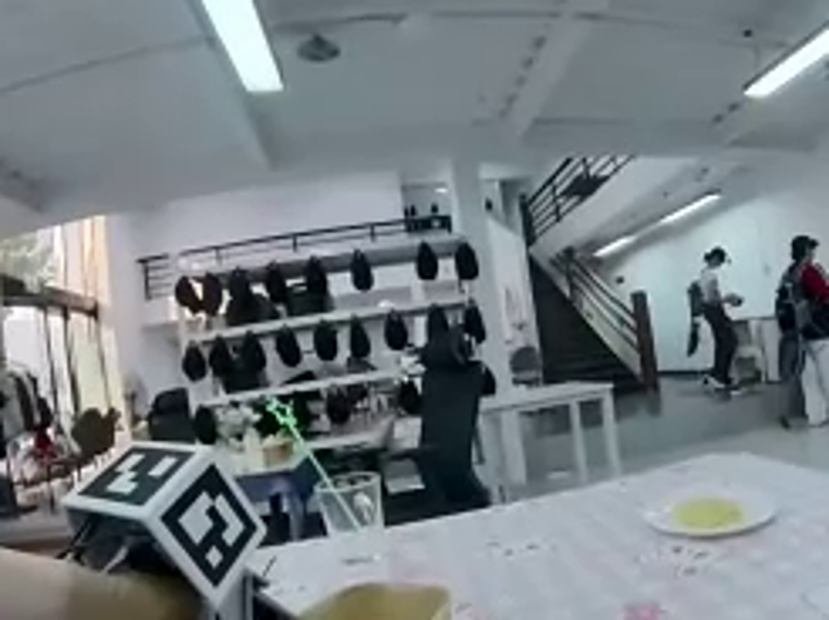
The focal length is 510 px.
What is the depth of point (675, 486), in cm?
73.4
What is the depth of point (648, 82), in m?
3.565
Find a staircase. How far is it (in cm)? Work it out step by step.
Location: (574, 352)
Edge pixels: (541, 333), (621, 321)
Size in pixels = sqrt((621 - 541)**2 + (333 - 321)**2) = 81 px
Actual size ~ 87.7 cm
Distance from the camera = focal length * actual size / size in pixels = 510 * 87.7 / 81 = 552.2 cm
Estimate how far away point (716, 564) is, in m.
0.467
